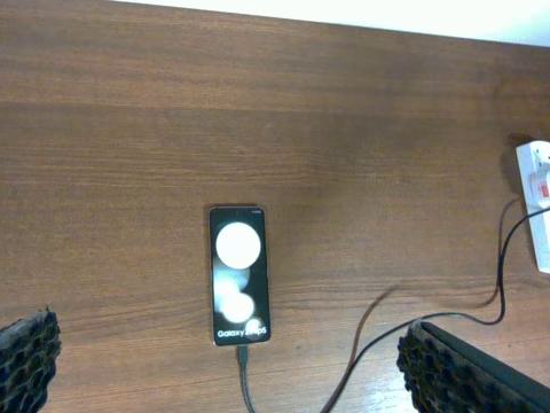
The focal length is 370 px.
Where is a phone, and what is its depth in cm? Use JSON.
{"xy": [241, 303], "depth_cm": 45.0}
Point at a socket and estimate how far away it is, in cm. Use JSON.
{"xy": [539, 155], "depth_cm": 58.8}
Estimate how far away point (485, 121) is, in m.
0.61
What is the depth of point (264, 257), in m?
0.47
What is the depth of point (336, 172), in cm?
52.3
